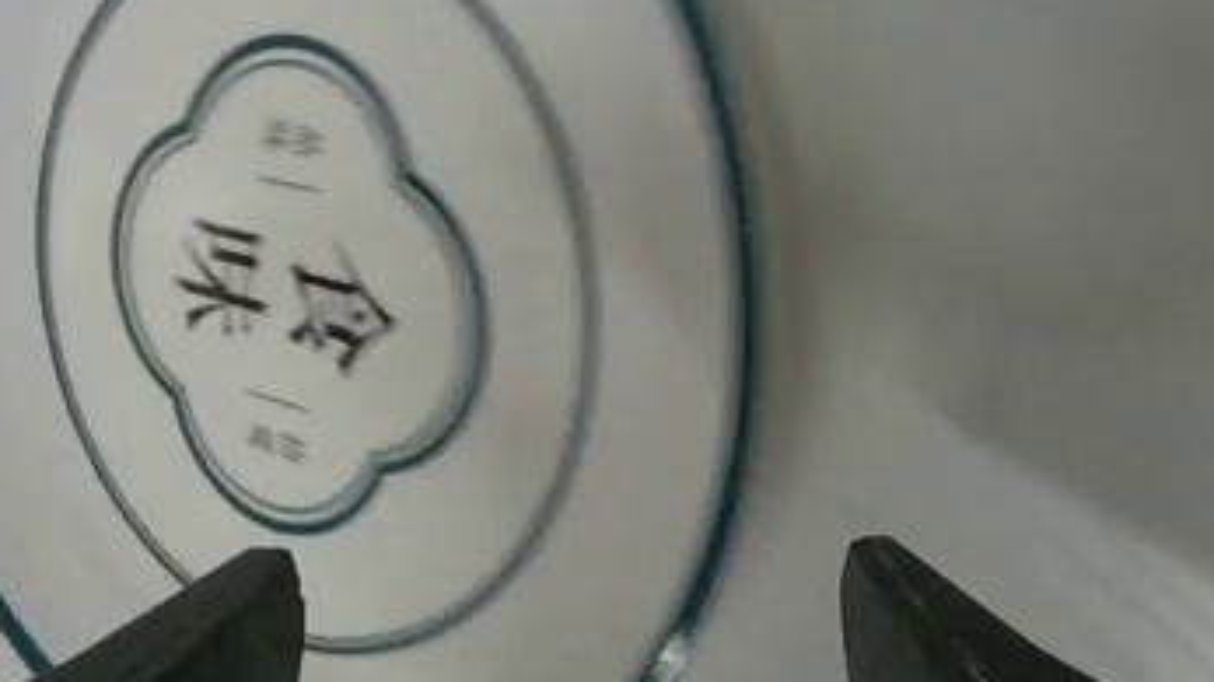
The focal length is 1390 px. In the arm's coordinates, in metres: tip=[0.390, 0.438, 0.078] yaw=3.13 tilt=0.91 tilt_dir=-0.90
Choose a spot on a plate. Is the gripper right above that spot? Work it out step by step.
Plate: at (306, 169)
Where the gripper would land: (778, 485)
Offset right in the image ≈ -0.081 m
Offset up in the image ≈ 0.039 m
Image right, in the arm's axes = (cos(yaw), sin(yaw)) = (cos(3.13), sin(3.13)) = (-1.000, 0.012)
Image up, in the arm's axes = (-sin(yaw), cos(yaw)) = (-0.012, -1.000)
Move = offset right · image right + offset up · image up = -0.081 · (-1.000, 0.012) + 0.039 · (-0.012, -1.000) = (0.081, -0.040) m
New position = tip + move = (0.390, 0.438) + (0.081, -0.040) = (0.471, 0.398) m
Distance to move = √(0.081² + (-0.040)²) = 0.090 m
Lined up (within 0.02 m)? 0.090 ≥ 0.02, so no
